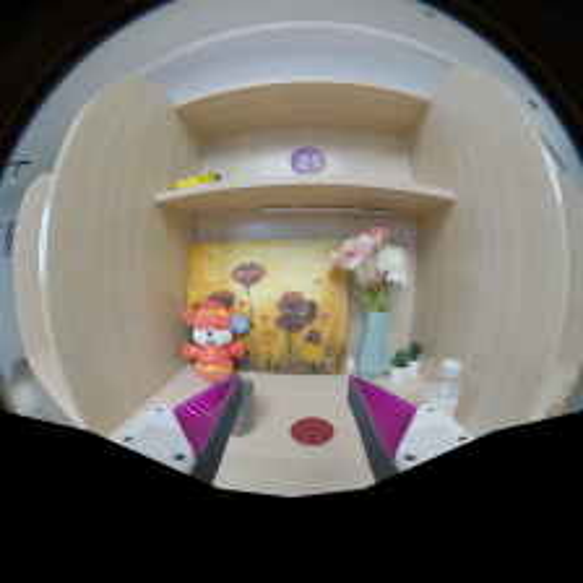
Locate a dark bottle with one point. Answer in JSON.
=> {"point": null}
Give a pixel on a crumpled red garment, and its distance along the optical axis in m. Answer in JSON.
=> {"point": null, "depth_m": null}
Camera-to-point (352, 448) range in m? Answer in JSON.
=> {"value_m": 0.339}
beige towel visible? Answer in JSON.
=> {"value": false}
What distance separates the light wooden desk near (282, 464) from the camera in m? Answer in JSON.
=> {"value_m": 0.307}
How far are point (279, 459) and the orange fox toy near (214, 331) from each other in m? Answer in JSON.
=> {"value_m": 0.362}
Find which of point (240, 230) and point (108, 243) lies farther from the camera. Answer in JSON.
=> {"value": "point (240, 230)"}
